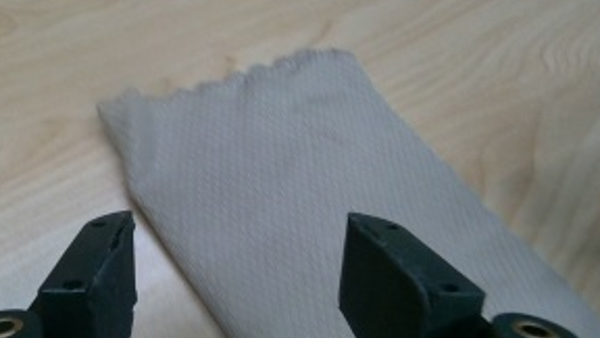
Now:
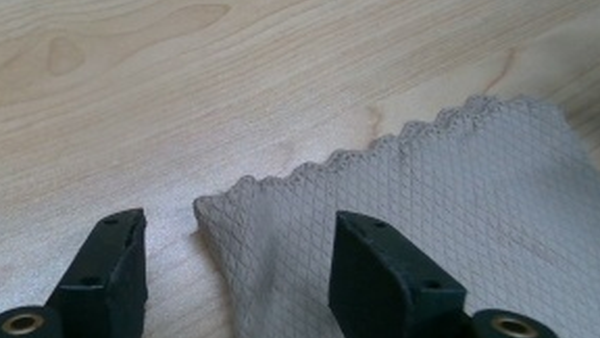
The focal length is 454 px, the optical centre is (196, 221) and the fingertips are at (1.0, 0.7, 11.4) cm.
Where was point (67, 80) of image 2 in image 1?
[6, 40]
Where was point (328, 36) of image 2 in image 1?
[198, 12]
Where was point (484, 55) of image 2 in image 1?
[308, 24]
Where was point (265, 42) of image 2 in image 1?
[152, 16]
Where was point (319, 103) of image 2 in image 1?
[190, 54]
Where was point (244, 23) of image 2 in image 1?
[137, 4]
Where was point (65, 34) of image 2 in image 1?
[3, 10]
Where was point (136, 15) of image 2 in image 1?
out of view
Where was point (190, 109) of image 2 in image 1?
[98, 58]
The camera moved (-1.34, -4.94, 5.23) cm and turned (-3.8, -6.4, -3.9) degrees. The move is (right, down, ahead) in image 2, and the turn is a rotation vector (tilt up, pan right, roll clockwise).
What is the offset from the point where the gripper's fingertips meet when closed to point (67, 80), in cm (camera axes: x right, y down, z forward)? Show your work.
Match in image 1: (6, 40)
Lens distortion: small
Corrected for the turn = (6, 40) rotated by (3.8, 6.4, 3.9) degrees = (72, 1)
Parallax in y = 1 - 80 = -79 px
Pixels from centre = 1 - 221 = -220 px
Depth = (focal length * move down - pixels from centre * move ahead) / parallax = (454 * (-4.94) - (-220) * 5.23) / (-79) = (-2242.76 - (-1150.6)) / (-79) = -1092.16 / (-79) = 13.8 cm
Right of the camera = (x - centre x) * depth / focal length = (67 - 196) * 13.8 / 454 = -3.9 cm
Down from the camera = (y - centre y) * depth / focal length = (80 - 221) * 13.8 / 454 = -4.3 cm
From the fingertips = (right, down, depth) - fingertips = (-3.9, -4.3, 13.8) - (1.0, 0.7, 11.4) = (-4.9, -5.0, 2.4) cm
Is that point where the fingertips would close? no
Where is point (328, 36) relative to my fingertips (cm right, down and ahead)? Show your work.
Match in image 1: (198, 12)
Lens distortion: small
Corrected for the turn = (198, 12) rotated by (3.8, 6.4, 3.9) degrees = (266, -25)
Parallax in x = 266 - 328 = -62 px
Pixels from centre = 266 - 196 = 70 px
Depth = (focal length * move right - pixels from centre * move ahead) / parallax = (454 * (-1.34) - 70 * 5.23) / (-62) = (-608.36 - 366.1) / (-62) = -974.46 / (-62) = 15.7 cm
Right of the camera = (x - centre x) * depth / focal length = (328 - 196) * 15.7 / 454 = 4.6 cm
Down from the camera = (y - centre y) * depth / focal length = (36 - 221) * 15.7 / 454 = -6.4 cm
From the fingertips = (right, down, depth) - fingertips = (4.6, -6.4, 15.7) - (1.0, 0.7, 11.4) = (3.6, -7.1, 4.3) cm
Is that point where the fingertips would close? no
